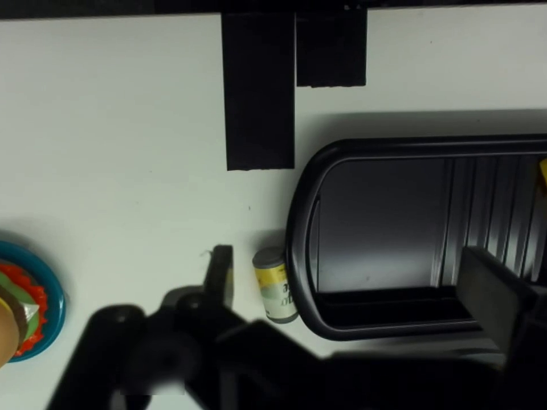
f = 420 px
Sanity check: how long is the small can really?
around 58 mm
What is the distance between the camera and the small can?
around 306 mm
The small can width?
around 21 mm
